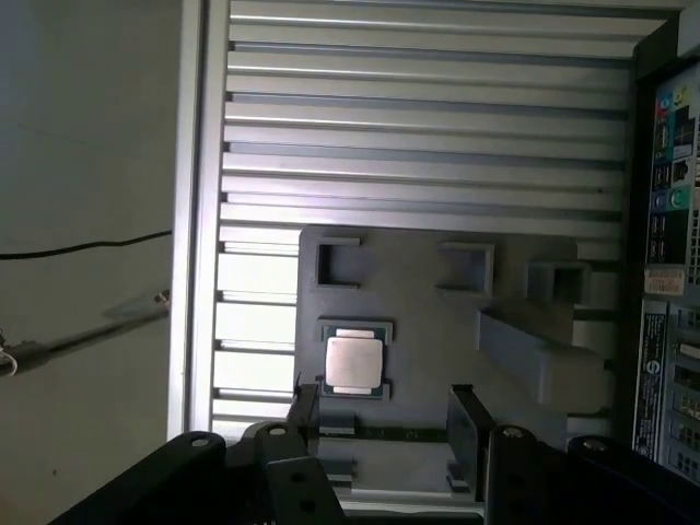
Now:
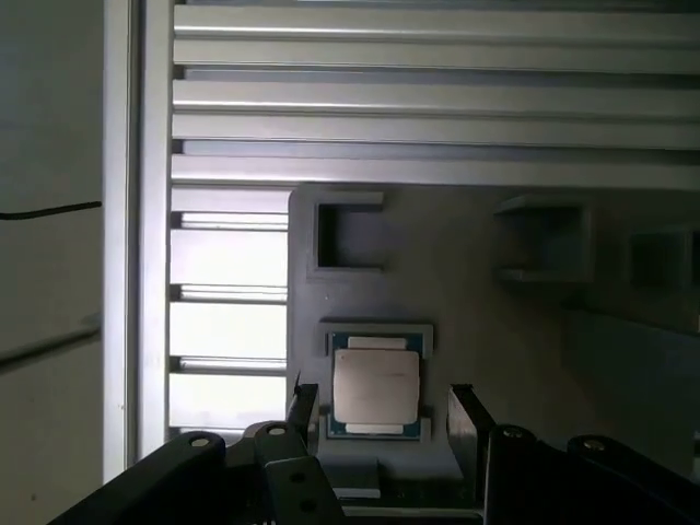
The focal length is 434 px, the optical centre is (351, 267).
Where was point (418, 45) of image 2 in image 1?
[389, 134]
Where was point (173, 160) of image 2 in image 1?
[221, 206]
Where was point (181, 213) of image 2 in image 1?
[225, 242]
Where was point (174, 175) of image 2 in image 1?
[222, 216]
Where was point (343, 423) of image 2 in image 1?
[332, 386]
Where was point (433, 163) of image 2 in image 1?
[397, 214]
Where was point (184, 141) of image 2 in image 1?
[229, 193]
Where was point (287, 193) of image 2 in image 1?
[298, 231]
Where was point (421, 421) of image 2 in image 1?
[383, 386]
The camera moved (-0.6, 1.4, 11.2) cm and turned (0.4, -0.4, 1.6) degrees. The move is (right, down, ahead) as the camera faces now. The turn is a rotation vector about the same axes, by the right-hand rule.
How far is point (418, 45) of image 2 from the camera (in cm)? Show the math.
In image 1: (389, 134)
Lens distortion: small
Corrected for the turn = (389, 134) rotated by (-0.4, 0.4, -1.6) degrees = (388, 136)
Disparity in y = 136 - 45 = 91 px
Pixels from centre = 136 - 267 = -131 px
Depth = (focal length * move down - pixels from centre * move ahead) / disparity = (434 * 1.4 - (-131) * 11.2) / 91 = (607.6 - (-1467.2)) / 91 = 2074.8 / 91 = 22.8 cm
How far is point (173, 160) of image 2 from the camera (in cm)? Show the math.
In image 1: (221, 206)
Lens distortion: small
Corrected for the turn = (221, 206) rotated by (-0.4, 0.4, -1.6) degrees = (223, 213)
Disparity in y = 213 - 160 = 53 px
Pixels from centre = 213 - 267 = -54 px
Depth = (focal length * move down - pixels from centre * move ahead) / disparity = (434 * 1.4 - (-54) * 11.2) / 53 = (607.6 - (-604.8)) / 53 = 1212.4 / 53 = 22.9 cm
